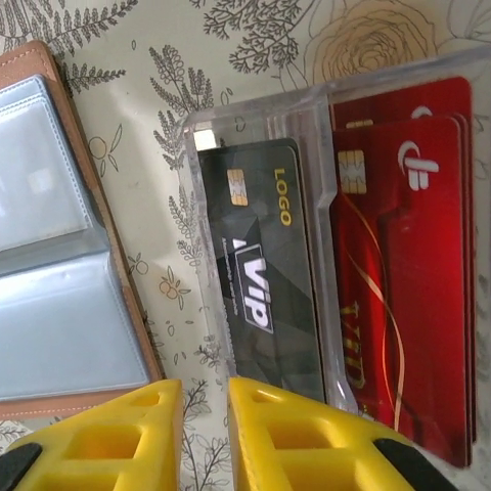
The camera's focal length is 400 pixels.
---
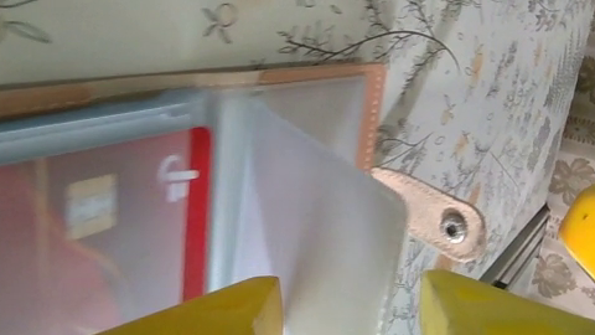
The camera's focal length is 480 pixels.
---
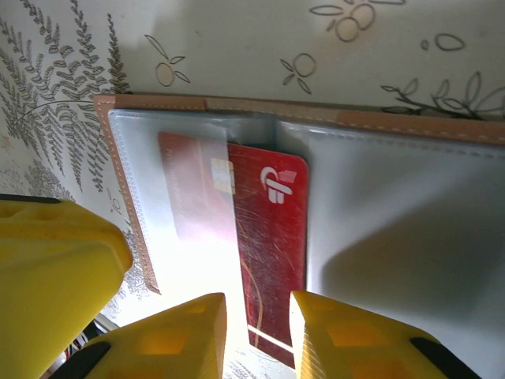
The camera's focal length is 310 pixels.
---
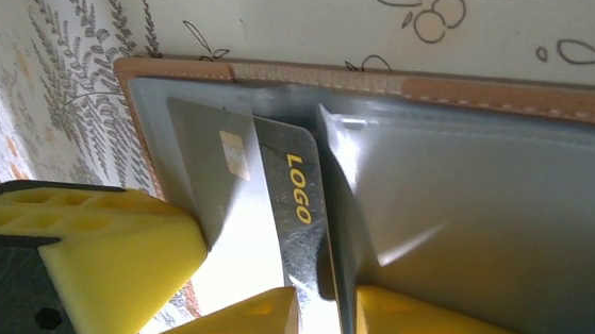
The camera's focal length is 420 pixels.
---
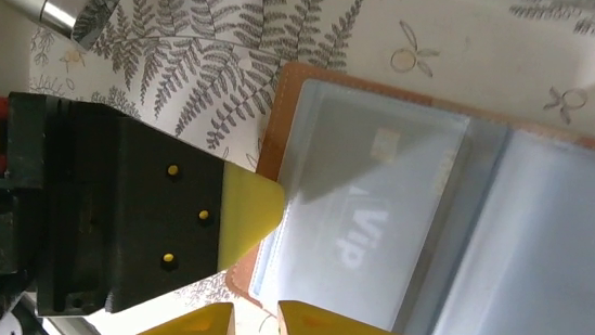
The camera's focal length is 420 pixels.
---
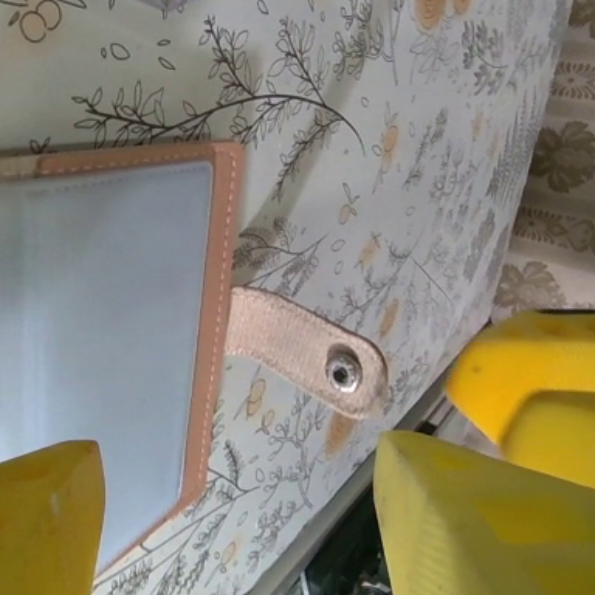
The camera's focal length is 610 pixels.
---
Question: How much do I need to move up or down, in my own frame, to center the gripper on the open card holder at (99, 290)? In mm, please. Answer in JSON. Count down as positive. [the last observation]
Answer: {"down_mm": -14}

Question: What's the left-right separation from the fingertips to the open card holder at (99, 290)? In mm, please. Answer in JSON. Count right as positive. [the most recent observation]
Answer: {"right_mm": -26}

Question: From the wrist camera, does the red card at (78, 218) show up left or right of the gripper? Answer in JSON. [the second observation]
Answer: {"estimate": "left"}

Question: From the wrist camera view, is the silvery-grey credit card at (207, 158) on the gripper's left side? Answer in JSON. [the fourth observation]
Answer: {"estimate": true}

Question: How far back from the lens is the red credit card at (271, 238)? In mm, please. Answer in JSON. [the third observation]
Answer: {"estimate_mm": 93}

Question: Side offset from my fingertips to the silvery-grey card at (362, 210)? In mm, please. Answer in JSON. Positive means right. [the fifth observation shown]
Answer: {"right_mm": 39}

